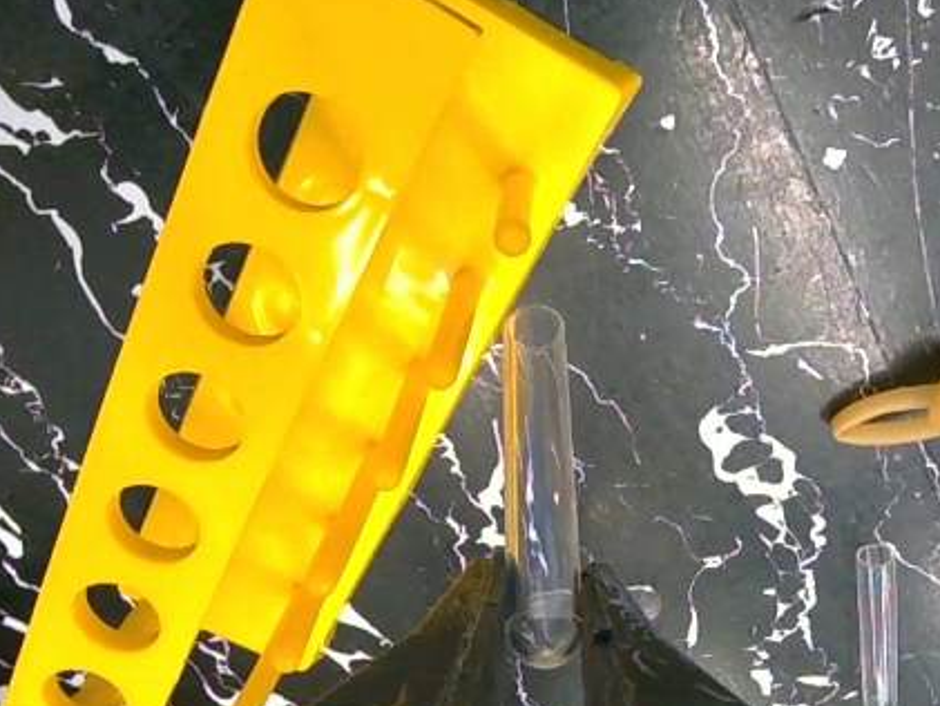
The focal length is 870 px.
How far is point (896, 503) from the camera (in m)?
0.30
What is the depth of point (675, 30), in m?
0.23
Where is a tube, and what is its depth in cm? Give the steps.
Position in the image: (543, 550)
Edges: (504, 488), (574, 487)
Size in pixels = sqrt((574 - 504)^2 + (488 - 487)^2) = 70 px
Real size ≈ 1.2 cm
Distance from the camera = focal length * real size / size in pixels = 870 * 1.2 / 70 = 14.9 cm
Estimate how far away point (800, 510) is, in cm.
30.2
